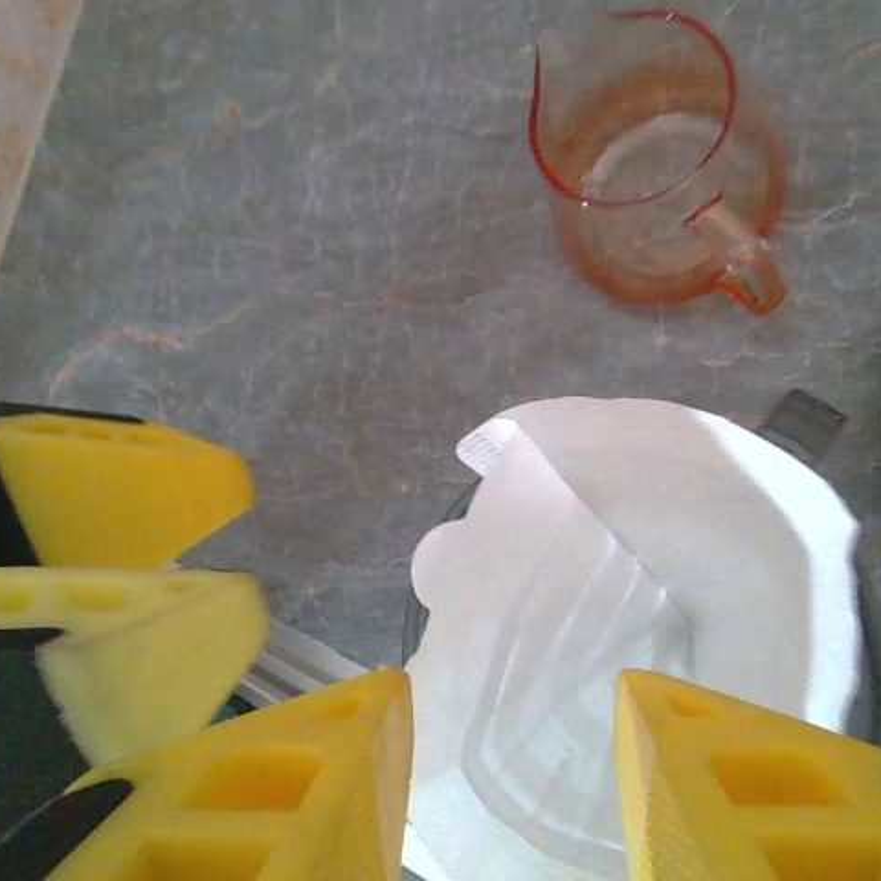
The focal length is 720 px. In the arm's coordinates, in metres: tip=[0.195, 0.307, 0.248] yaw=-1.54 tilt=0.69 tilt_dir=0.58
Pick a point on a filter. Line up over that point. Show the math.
Filter: pixel (689, 514)
Going straight down, the gripper lands at: (681, 608)
Gap right in the image ≈ 0.010 m
Gap up in the image ≈ 0.026 m
Image right, in the arm's axes = (cos(yaw), sin(yaw)) = (cos(-1.54), sin(-1.54)) = (0.031, -1.000)
Image up, in the arm's axes = (-sin(yaw), cos(yaw)) = (1.000, 0.031)
Move = gap right × image right + gap up × image up = 0.010 × (0.031, -1.000) + 0.026 × (1.000, 0.031) = (0.026, -0.009) m
Target = tip + move = (0.195, 0.307) + (0.026, -0.009) = (0.221, 0.298) m
Distance to move = √(0.026² + (-0.009)²) = 0.028 m
Lined up before the move (within 0.02 m)? 0.028 ≥ 0.02, so no
